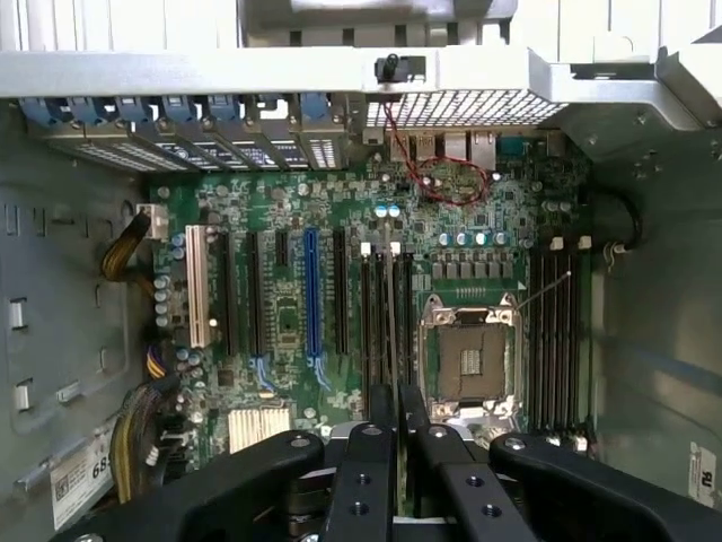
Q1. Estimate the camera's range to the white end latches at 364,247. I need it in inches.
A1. 12.1

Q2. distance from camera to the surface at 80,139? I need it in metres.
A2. 0.213

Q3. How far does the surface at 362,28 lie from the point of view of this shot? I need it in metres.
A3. 0.334

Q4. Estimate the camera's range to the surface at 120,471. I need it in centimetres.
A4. 25.0

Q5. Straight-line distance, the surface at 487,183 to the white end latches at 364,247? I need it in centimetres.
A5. 10.3

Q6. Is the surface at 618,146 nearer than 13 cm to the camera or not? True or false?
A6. false

